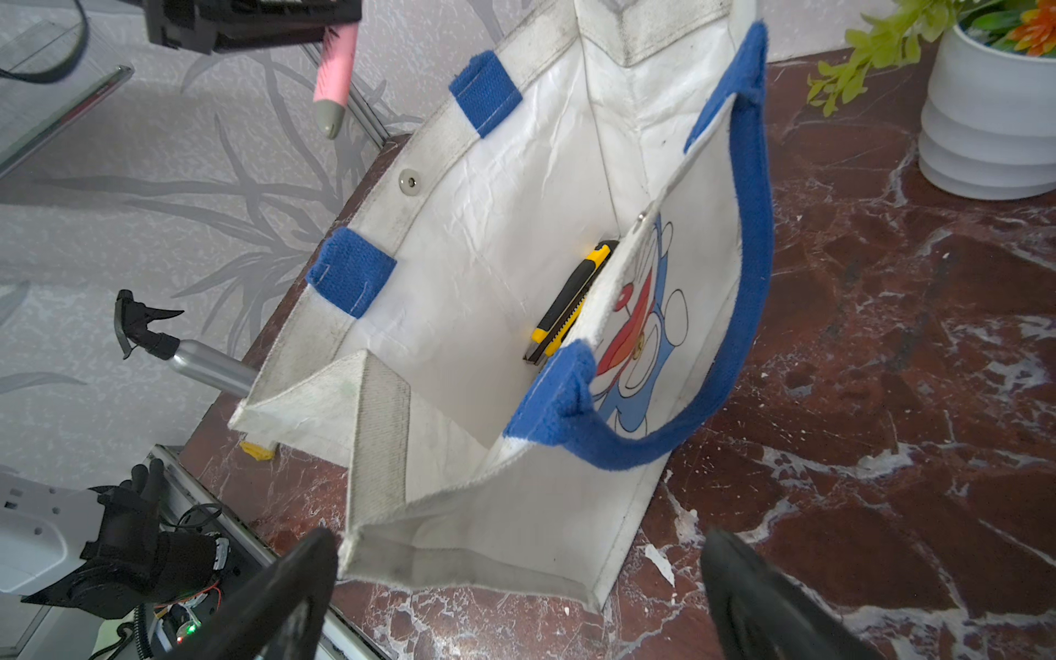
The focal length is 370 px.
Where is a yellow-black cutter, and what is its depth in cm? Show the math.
Position in the image: (571, 296)
Opposite edges: (532, 363), (605, 240)
Apparent size = sqrt((605 - 532)^2 + (363 - 240)^2) = 143 px
Actual size ≈ 14.5 cm
Distance = focal length * actual size / apparent size = 370 * 14.5 / 143 = 37.5 cm
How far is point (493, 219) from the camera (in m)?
0.279
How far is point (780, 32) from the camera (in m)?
0.467
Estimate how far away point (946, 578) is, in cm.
21.4
